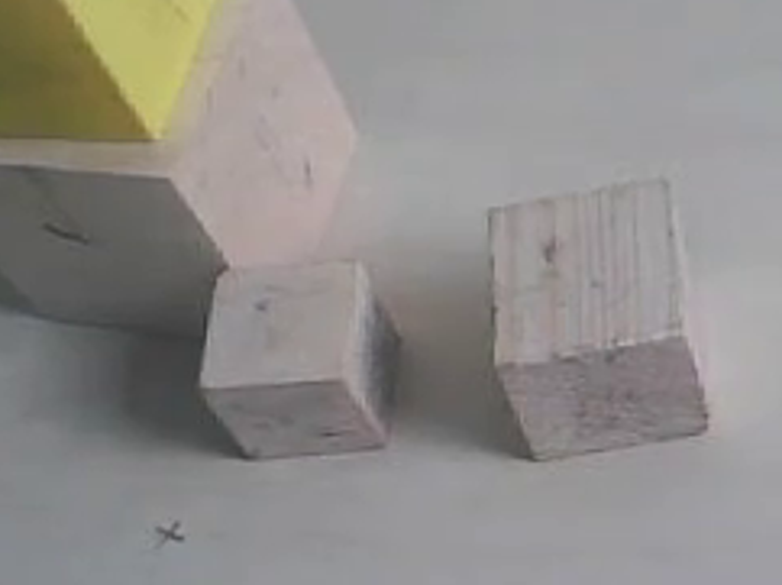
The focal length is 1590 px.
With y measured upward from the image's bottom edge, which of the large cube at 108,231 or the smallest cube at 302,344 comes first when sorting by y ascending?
the smallest cube
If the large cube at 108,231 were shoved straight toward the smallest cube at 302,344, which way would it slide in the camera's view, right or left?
right
